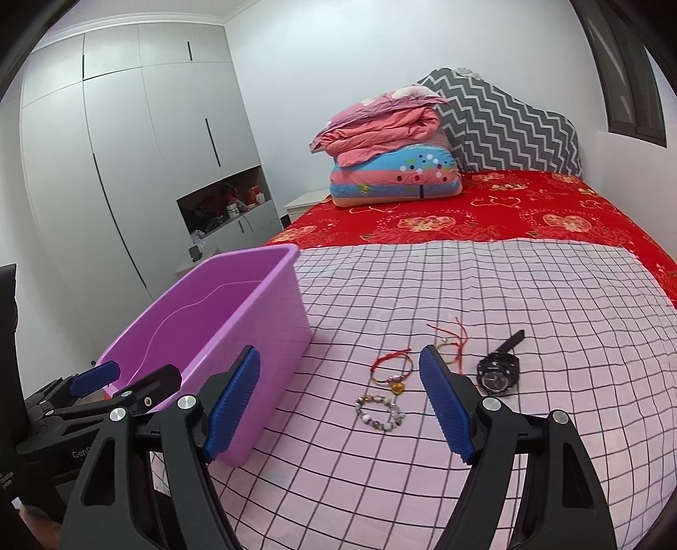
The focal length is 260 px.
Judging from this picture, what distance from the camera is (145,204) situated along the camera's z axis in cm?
131.9

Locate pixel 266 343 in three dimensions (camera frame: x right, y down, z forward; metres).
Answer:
(-0.104, 0.077, 0.353)

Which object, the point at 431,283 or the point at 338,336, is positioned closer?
the point at 338,336

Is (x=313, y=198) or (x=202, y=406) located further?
(x=313, y=198)

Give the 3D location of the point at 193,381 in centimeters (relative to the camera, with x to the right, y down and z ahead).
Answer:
(-14.4, 9.1, 21.4)

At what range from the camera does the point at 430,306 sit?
1.664 ft

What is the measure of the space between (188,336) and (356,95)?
2.023 m

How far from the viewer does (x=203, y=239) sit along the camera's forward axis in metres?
1.825

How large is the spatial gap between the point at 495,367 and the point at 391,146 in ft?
3.508

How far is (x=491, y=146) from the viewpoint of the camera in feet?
4.278

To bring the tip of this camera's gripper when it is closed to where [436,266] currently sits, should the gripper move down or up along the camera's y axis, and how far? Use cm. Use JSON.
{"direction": "up", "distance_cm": 9.3}

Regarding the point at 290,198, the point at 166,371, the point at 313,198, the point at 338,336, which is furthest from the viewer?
the point at 290,198

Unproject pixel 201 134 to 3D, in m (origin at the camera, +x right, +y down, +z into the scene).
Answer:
(-1.132, -1.256, 1.622)

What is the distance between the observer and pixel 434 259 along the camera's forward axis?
2.169ft

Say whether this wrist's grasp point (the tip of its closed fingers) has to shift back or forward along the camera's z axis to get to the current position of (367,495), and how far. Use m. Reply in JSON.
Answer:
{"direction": "forward", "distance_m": 0.107}

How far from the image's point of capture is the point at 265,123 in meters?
2.019

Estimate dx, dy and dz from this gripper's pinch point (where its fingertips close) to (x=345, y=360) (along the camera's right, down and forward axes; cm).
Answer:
(0.7, 8.8, 30.9)

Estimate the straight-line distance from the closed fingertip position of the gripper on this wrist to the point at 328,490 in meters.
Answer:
0.247

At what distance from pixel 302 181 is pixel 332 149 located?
1211 mm

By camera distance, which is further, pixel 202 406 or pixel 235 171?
pixel 235 171

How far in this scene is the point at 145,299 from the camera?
54.62 inches

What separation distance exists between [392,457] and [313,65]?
243.8 cm

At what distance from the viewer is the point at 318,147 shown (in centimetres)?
120.8

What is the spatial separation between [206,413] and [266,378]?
1.004 feet

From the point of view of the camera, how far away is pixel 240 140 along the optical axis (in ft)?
6.571

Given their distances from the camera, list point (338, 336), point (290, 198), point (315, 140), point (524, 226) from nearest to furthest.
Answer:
point (338, 336) < point (524, 226) < point (315, 140) < point (290, 198)

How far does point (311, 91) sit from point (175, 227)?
60.40 inches
